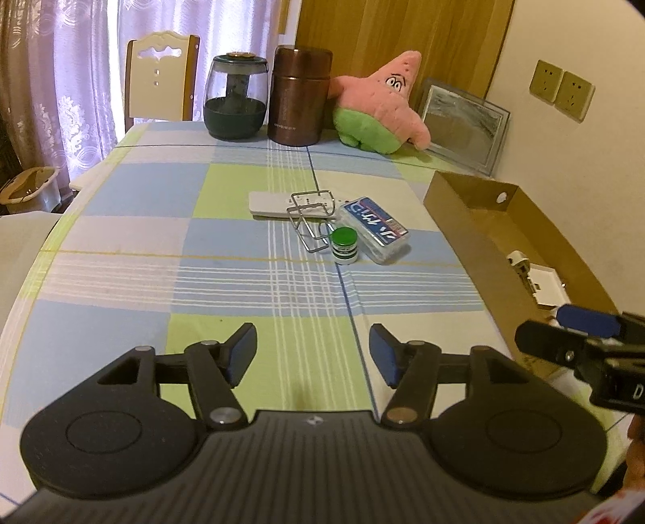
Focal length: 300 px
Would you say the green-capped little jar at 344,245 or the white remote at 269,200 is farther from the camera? the white remote
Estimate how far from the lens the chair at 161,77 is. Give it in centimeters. Somewhere near 93.5 centimeters.
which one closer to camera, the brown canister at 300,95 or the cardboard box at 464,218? It's the cardboard box.
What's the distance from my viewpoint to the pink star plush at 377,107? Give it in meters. 0.501 meters or so.
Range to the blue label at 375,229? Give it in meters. 0.347 meters from the camera.
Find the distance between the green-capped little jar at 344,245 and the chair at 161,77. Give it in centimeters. It's about 113.2 centimeters.
